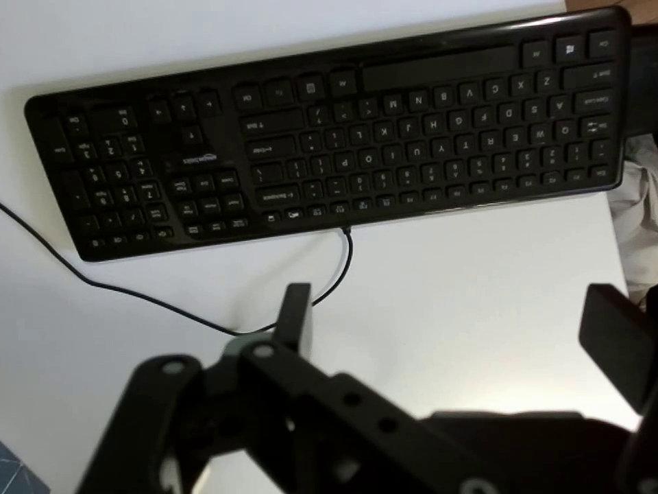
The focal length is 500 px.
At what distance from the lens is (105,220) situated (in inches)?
16.44

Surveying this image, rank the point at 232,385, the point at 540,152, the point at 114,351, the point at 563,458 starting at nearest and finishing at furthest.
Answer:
the point at 563,458 → the point at 232,385 → the point at 540,152 → the point at 114,351

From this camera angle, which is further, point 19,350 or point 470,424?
point 19,350

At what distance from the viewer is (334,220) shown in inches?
16.34

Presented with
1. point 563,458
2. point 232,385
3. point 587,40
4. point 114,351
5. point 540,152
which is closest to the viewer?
point 563,458

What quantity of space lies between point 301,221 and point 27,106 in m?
0.220

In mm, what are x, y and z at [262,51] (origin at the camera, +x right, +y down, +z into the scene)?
(-48, -144, 373)

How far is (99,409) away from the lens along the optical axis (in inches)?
21.63

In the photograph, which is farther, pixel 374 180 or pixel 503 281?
pixel 503 281

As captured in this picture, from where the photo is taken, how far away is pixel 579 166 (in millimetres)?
388

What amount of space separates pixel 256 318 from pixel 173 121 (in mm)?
199

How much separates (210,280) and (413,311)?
0.193 m

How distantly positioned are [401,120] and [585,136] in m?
0.141

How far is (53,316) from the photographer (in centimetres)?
49.2

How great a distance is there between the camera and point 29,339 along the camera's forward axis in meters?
0.506

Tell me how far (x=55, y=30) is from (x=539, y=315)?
47.1 cm

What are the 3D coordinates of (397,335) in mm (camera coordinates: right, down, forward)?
(68, 88, 495)

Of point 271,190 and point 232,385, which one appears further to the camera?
point 271,190

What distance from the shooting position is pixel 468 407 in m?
0.540

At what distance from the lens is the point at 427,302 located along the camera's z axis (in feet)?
1.559

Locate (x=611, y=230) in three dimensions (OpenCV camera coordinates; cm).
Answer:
(25.0, -1.4, 43.5)

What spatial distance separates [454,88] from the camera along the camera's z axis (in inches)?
14.50

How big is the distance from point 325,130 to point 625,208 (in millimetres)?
430
